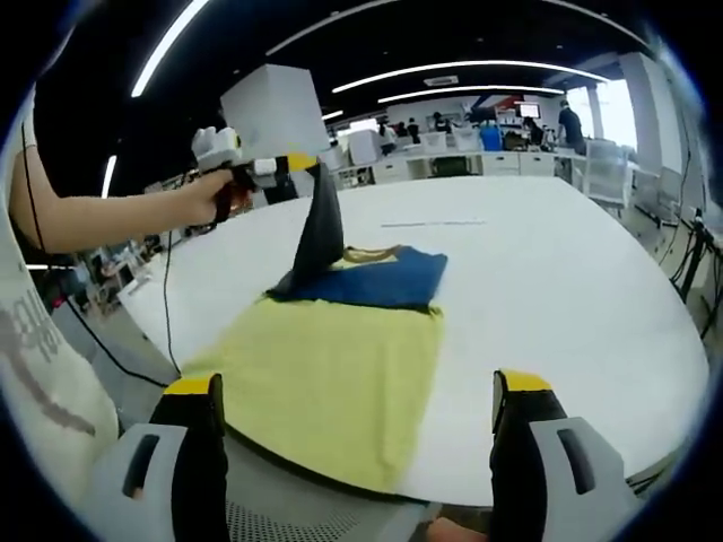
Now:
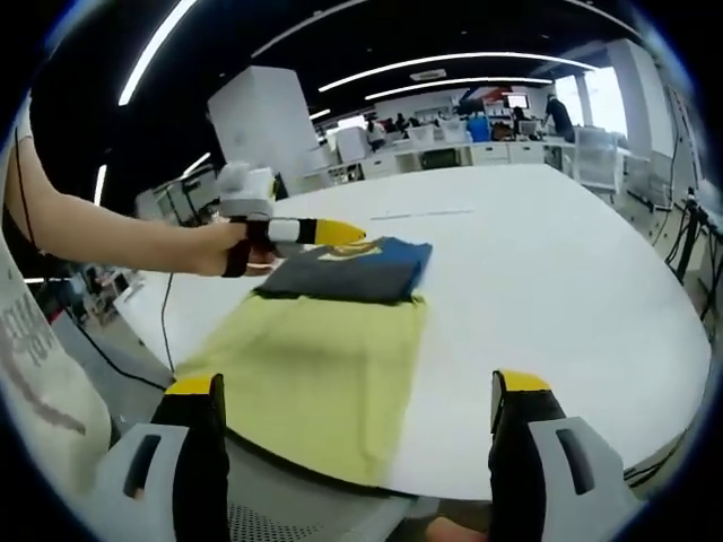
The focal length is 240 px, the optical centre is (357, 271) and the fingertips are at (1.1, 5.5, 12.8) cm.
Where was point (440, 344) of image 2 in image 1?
[456, 355]
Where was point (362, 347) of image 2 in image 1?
[378, 353]
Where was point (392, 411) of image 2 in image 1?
[410, 419]
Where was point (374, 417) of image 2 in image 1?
[392, 424]
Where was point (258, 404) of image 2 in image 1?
[268, 407]
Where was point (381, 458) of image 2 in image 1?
[398, 465]
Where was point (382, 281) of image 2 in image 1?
[397, 289]
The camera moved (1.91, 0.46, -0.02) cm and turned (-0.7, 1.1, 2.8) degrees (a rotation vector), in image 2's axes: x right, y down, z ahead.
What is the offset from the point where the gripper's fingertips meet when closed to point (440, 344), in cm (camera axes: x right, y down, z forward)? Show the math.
Match in image 1: (456, 355)
Lens distortion: too large to triangulate
Estimated depth ≈ 24.6 cm
Right of the camera ≈ 9.2 cm
Down from the camera ≈ 8.2 cm
From the fingertips = (right, down, depth) − fingertips = (9.2, 8.2, 24.6) − (1.1, 5.5, 12.8) = (8.1, 2.7, 11.8) cm
If I closed now, would that point be between the fingertips? no
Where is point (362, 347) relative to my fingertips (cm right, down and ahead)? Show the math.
Match in image 1: (378, 353)
Lens distortion: too large to triangulate
Estimated depth ≈ 27.5 cm
Right of the camera ≈ 0.6 cm
Down from the camera ≈ 9.0 cm
From the fingertips = (right, down, depth) − fingertips = (0.6, 9.0, 27.5) − (1.1, 5.5, 12.8) = (-0.5, 3.5, 14.7) cm
If I closed now, would that point be between the fingertips? no
